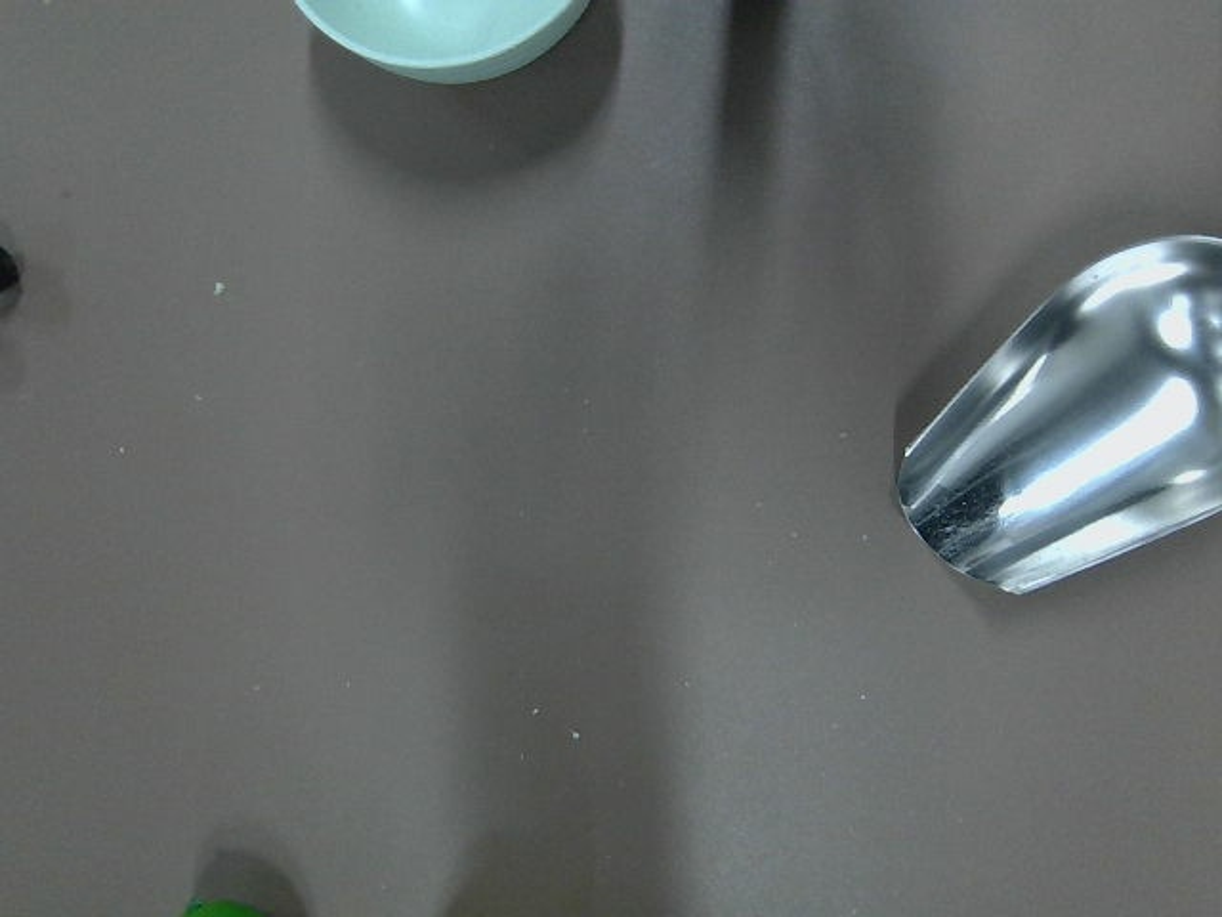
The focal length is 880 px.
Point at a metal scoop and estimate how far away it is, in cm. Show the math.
Position in the image: (1075, 449)
Endpoints: (1034, 311), (1135, 547)
Size in pixels = sqrt((1135 - 1034)^2 + (547 - 311)^2) = 257 px
Physical size ≈ 9.6 cm
Depth = focal length * physical size / size in pixels = 880 * 9.6 / 257 = 32.9 cm
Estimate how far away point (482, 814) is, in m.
0.37
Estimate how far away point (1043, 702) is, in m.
0.34
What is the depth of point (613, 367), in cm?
36.6
